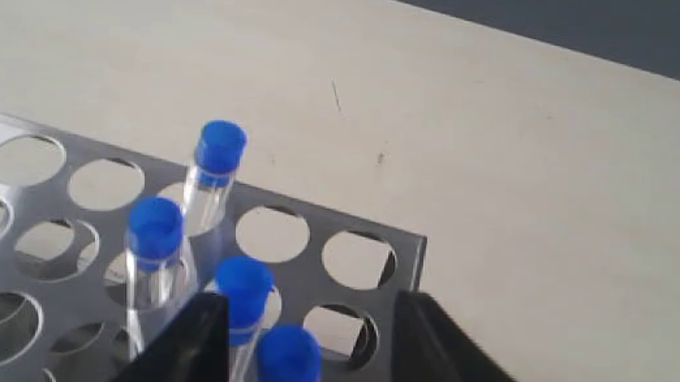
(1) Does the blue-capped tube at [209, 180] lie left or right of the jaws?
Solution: Left.
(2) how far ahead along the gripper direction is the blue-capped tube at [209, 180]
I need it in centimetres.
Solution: 5.1 cm.
